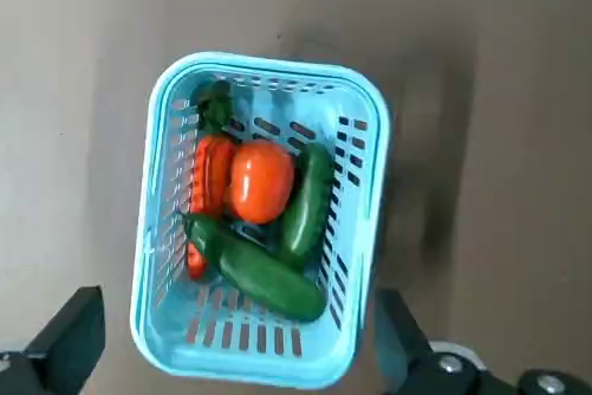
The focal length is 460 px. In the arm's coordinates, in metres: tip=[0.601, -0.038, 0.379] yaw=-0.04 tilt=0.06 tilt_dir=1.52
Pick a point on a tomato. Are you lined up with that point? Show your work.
Tomato: pixel (262, 180)
Where the gripper would land: (259, 169)
Gap right in the picture: about 0.002 m
Gap up in the picture: about -0.011 m
Picture right, in the arm's axes = (cos(yaw), sin(yaw)) = (cos(-0.04), sin(-0.04)) = (0.999, -0.040)
Picture up, in the arm's axes = (-sin(yaw), cos(yaw)) = (0.040, 0.999)
Move = gap right * picture right + gap up * picture up = 0.002 * (0.999, -0.040) + (-0.011) * (0.040, 0.999) = (0.002, -0.011) m
Target = tip + move = (0.601, -0.038) + (0.002, -0.011) = (0.603, -0.049) m
Length of the move = sqrt(0.002^2 + (-0.011)^2) = 0.011 m
Lined up (within 0.02 m)? 0.011 < 0.02, so yes
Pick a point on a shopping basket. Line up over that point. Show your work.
Shopping basket: pixel (360, 200)
Where the gripper would land: (259, 169)
Gap right in the picture: about 0.089 m
Gap up in the picture: about -0.018 m
Picture right, in the arm's axes = (cos(yaw), sin(yaw)) = (cos(-0.04), sin(-0.04)) = (0.999, -0.040)
Picture up, in the arm's axes = (-sin(yaw), cos(yaw)) = (0.040, 0.999)
Move = gap right * picture right + gap up * picture up = 0.089 * (0.999, -0.040) + (-0.018) * (0.040, 0.999) = (0.088, -0.022) m
Target = tip + move = (0.601, -0.038) + (0.088, -0.022) = (0.689, -0.060) m
Length of the move = sqrt(0.088^2 + (-0.022)^2) = 0.091 m
Lined up already (within 0.02 m)? 0.091 >= 0.02, so no
